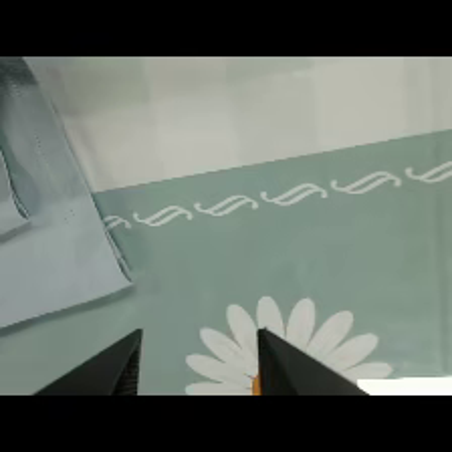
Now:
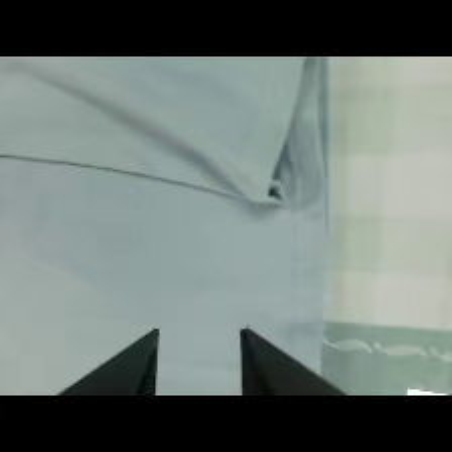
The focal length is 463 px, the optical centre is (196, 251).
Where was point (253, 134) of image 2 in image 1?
out of view
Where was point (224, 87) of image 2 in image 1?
out of view
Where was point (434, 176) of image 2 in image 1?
out of view
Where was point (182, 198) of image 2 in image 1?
out of view
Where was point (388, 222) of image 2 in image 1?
out of view
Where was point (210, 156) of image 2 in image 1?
out of view
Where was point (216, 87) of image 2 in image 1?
out of view
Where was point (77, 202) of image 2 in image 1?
out of view
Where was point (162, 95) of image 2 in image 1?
out of view
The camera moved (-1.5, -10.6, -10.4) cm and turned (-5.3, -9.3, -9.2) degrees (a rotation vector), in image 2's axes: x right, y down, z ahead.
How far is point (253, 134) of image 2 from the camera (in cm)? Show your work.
Match in image 1: out of view, so can't triangulate
Depth by eye ≈ 30.0 cm
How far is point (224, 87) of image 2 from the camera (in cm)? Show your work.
Match in image 1: out of view, so can't triangulate
Depth by eye ≈ 29.7 cm
